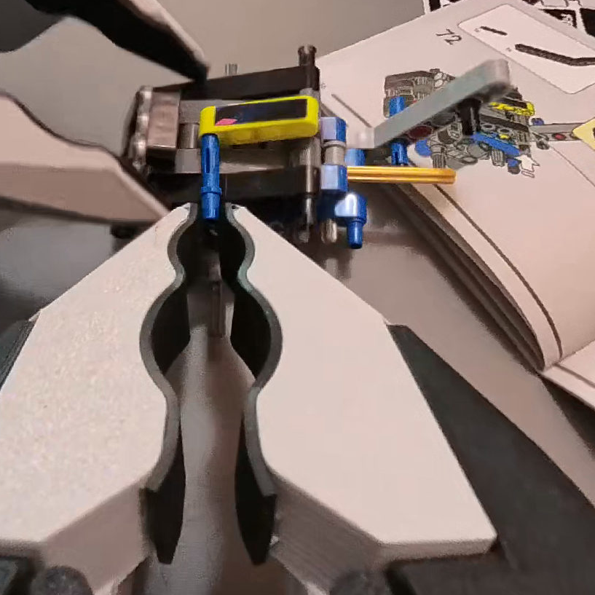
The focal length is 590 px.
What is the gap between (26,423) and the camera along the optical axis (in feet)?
0.241

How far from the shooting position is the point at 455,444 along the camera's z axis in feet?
0.261

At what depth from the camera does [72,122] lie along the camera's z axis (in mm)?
198

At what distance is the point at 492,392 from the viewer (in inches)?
7.05

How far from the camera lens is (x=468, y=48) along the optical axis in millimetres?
230

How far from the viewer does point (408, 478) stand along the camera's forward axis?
7.5cm

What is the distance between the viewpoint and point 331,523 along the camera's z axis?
0.069 metres

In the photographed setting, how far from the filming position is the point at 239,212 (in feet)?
0.411
